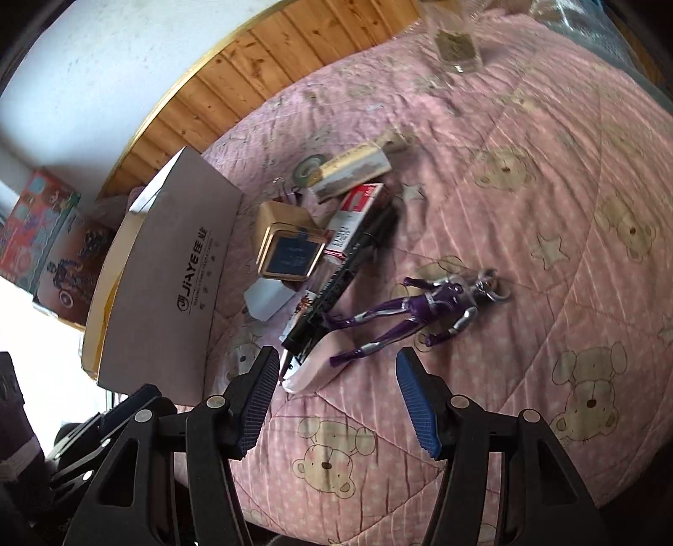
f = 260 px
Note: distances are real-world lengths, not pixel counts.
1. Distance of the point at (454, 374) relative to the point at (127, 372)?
27cm
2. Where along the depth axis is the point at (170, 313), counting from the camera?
23cm
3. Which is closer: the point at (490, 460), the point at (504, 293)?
the point at (490, 460)
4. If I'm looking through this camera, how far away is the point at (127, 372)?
17cm
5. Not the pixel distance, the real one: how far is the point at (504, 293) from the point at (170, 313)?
29cm
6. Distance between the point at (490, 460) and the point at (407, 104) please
35cm
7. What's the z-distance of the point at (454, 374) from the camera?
14cm
